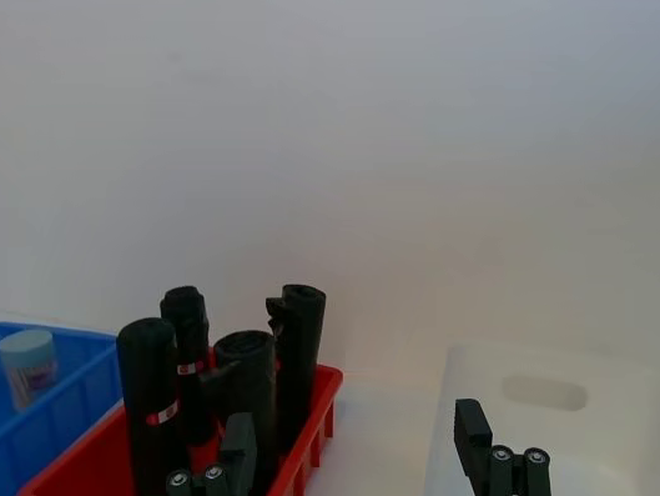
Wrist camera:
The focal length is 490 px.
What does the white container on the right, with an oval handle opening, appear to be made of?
Plastic
What distance separates the surface at (x=357, y=454) from the camera (millimetres)? No need to be exact. Tell me briefly.
Estimated at 487 mm.
Can you tell how far the surface at (x=136, y=425) is from the camera (millimetres)? No need to be exact. Tell me briefly.
Somewhere near 385 mm.
Find the depth of the white box seen at (x=572, y=397). In millimetres, please. No need to be exact. Tell me briefly.
It's 453 mm away.
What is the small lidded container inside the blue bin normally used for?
It is normally used to store small items and keep them covered.
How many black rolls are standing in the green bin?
The bin is red, not green; it holds four.
